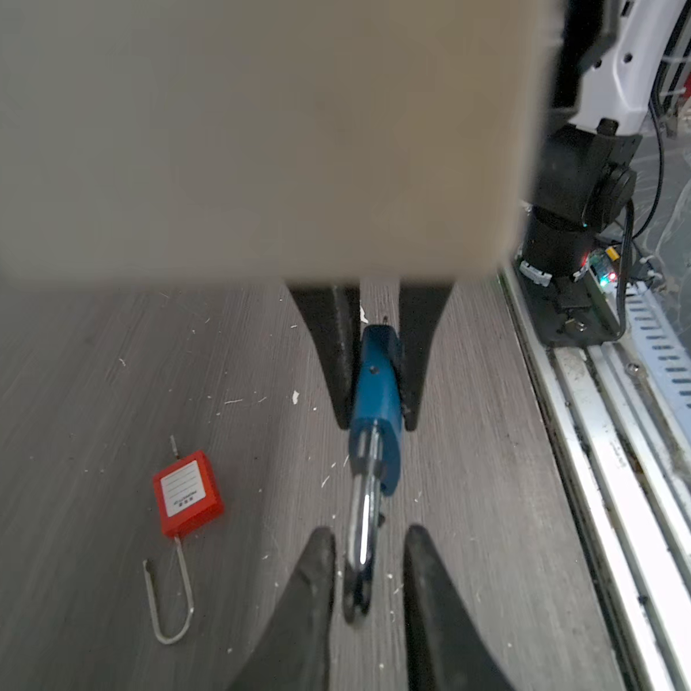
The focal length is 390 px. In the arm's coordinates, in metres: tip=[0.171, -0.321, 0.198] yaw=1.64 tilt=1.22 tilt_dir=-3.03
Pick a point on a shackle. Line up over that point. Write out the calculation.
Shackle: pixel (363, 527)
Going straight down, the gripper lands at: (363, 553)
Gap right in the picture: about 0.002 m
Gap up in the picture: about 0.001 m
Picture right, in the arm's axes = (cos(yaw), sin(yaw)) = (cos(1.64), sin(1.64)) = (-0.069, 0.998)
Picture up, in the arm's axes = (-sin(yaw), cos(yaw)) = (-0.998, -0.069)
Move = gap right * picture right + gap up * picture up = 0.002 * (-0.069, 0.998) + 0.001 * (-0.998, -0.069) = (-0.001, 0.002) m
Target = tip + move = (0.171, -0.321) + (-0.001, 0.002) = (0.170, -0.319) m
Distance to move = sqrt((-0.001)^2 + 0.002^2) = 0.002 m
Lined up to begin with (within 0.02 m)? 0.002 < 0.02, so yes
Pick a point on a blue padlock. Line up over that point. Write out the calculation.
Blue padlock: pixel (375, 389)
Going straight down, the gripper lands at: (363, 553)
Gap right in the picture: about 0.005 m
Gap up in the picture: about 0.034 m
Picture right, in the arm's axes = (cos(yaw), sin(yaw)) = (cos(1.64), sin(1.64)) = (-0.069, 0.998)
Picture up, in the arm's axes = (-sin(yaw), cos(yaw)) = (-0.998, -0.069)
Move = gap right * picture right + gap up * picture up = 0.005 * (-0.069, 0.998) + 0.034 * (-0.998, -0.069) = (-0.034, 0.003) m
Target = tip + move = (0.171, -0.321) + (-0.034, 0.003) = (0.137, -0.318) m
Distance to move = sqrt((-0.034)^2 + 0.003^2) = 0.034 m
Lined up to begin with (within 0.02 m)? 0.034 >= 0.02, so no
